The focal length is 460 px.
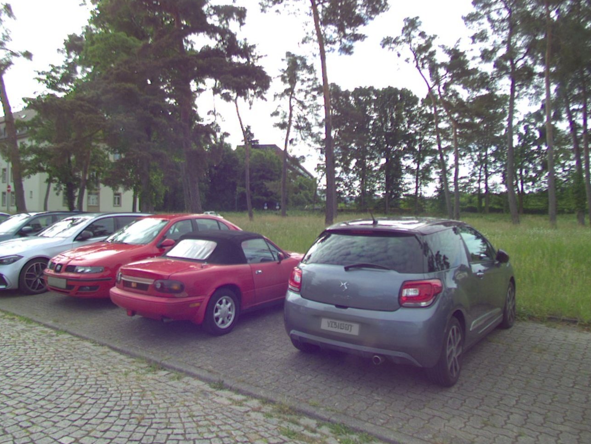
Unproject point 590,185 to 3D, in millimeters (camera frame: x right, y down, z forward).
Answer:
(23552, -2940, 39985)

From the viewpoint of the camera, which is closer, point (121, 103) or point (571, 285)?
point (571, 285)

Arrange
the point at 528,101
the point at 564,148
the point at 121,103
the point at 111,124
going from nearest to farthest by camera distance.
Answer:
the point at 111,124, the point at 121,103, the point at 528,101, the point at 564,148

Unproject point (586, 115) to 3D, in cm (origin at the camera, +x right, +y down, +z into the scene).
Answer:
(2379, -864, 4065)

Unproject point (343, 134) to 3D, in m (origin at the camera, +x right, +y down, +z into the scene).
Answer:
(5.85, -10.53, 57.68)

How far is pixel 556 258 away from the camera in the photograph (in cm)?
1094

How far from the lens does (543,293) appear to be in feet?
24.5

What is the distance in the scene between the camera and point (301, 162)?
63169 mm

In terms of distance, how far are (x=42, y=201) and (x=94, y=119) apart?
52.7 m

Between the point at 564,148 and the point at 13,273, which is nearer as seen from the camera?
the point at 13,273

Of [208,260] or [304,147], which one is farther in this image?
[304,147]

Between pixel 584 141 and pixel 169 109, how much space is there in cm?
4767

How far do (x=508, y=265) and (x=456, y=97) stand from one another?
5147 cm

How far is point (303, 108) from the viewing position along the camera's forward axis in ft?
192

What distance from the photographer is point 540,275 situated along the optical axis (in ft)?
25.0

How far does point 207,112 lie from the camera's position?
59.2 ft

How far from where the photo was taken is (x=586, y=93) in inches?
1610

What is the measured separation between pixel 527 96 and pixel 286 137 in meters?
26.8

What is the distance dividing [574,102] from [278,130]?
1325 inches

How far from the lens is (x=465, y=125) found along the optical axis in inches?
2180

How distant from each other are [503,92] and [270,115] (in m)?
30.1

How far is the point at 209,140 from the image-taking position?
17061mm

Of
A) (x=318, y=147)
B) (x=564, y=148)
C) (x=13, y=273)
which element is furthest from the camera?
(x=318, y=147)
